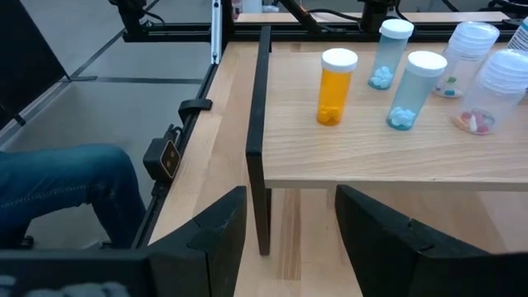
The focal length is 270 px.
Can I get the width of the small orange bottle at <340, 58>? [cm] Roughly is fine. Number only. 2
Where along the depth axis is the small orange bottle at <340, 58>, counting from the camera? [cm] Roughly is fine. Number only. 20
